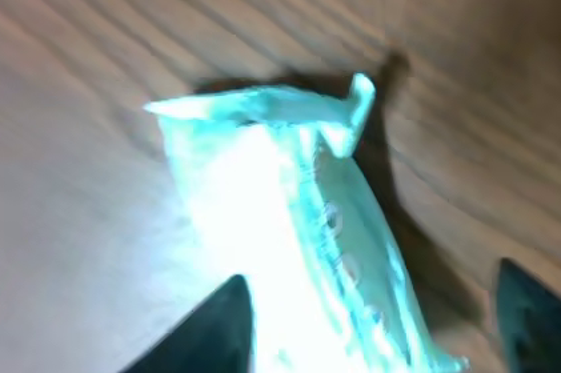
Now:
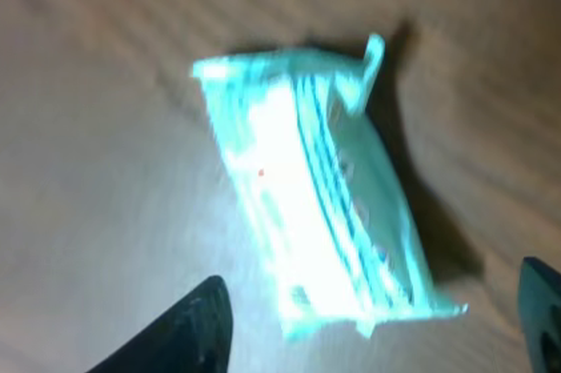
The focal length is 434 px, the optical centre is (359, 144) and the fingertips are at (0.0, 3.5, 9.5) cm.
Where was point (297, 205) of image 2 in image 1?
[281, 257]
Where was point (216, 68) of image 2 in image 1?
[180, 107]
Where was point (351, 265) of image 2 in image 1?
[341, 327]
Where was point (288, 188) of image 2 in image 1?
[269, 243]
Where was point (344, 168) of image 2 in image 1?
[332, 223]
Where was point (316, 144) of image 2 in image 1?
[300, 199]
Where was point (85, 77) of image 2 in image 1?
[23, 109]
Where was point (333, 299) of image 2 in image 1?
[322, 360]
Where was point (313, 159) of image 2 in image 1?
[298, 215]
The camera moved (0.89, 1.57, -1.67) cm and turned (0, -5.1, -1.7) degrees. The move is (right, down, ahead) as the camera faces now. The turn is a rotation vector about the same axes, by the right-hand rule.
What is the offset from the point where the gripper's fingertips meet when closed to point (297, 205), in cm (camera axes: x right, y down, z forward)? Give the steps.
In image 1: (281, 257)
Lens distortion: small
Without the rotation = (281, 257) rotated by (0, 5.1, 1.7) degrees = (317, 254)
Disparity in y = 254 - 205 = 49 px
Pixels from centre = 254 - 144 = 110 px
Depth = (focal length · move down - pixels from centre · move ahead) / disparity = (434 · 1.57 - 110 · (-1.67)) / 49 = (681.38 - (-183.7)) / 49 = 865.08 / 49 = 17.7 cm
Right of the camera = (x - centre x) · depth / focal length = (297 - 359) · 17.7 / 434 = -2.5 cm
Down from the camera = (y - centre y) · depth / focal length = (205 - 144) · 17.7 / 434 = 2.5 cm
From the fingertips = (right, down, depth) - fingertips = (-2.5, 2.5, 17.7) - (0.0, 3.5, 9.5) = (-2.5, -1.0, 8.2) cm
Would the fingertips close on that exact spot? no
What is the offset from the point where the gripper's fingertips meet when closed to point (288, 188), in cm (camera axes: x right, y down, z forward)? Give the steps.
In image 1: (269, 243)
Lens distortion: small
Without the rotation = (269, 243) rotated by (0, 5.1, 1.7) degrees = (306, 239)
Disparity in y = 239 - 188 = 51 px
Pixels from centre = 239 - 144 = 95 px
Depth = (focal length · move down - pixels from centre · move ahead) / disparity = (434 · 1.57 - 95 · (-1.67)) / 51 = (681.38 - (-158.65)) / 51 = 840.03 / 51 = 16.5 cm
Right of the camera = (x - centre x) · depth / focal length = (288 - 359) · 16.5 / 434 = -2.7 cm
Down from the camera = (y - centre y) · depth / focal length = (188 - 144) · 16.5 / 434 = 1.7 cm
From the fingertips = (right, down, depth) - fingertips = (-2.7, 1.7, 16.5) - (0.0, 3.5, 9.5) = (-2.7, -1.8, 7.0) cm
Would the fingertips close on that exact spot? no
